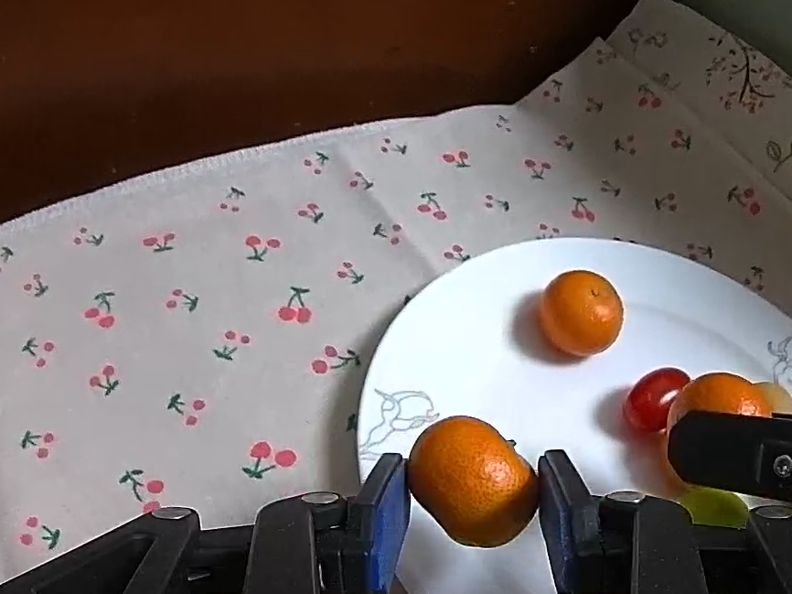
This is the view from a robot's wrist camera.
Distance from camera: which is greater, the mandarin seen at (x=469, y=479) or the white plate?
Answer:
the white plate
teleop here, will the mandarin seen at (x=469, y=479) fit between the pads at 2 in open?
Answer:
yes
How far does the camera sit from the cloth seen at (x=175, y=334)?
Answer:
9.3 in
